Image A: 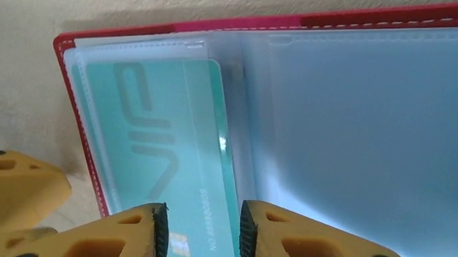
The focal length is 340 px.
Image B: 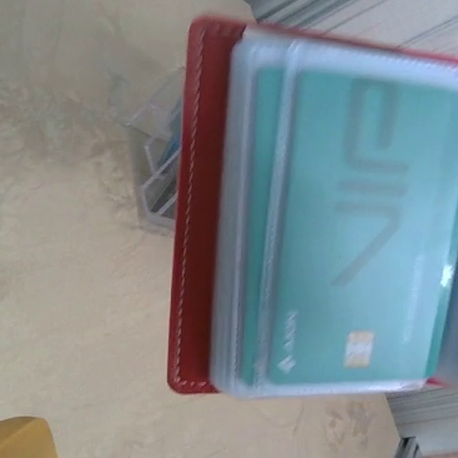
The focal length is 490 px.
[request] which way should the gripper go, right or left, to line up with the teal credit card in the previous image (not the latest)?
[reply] Left.
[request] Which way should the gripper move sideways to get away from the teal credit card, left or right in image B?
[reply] Left.
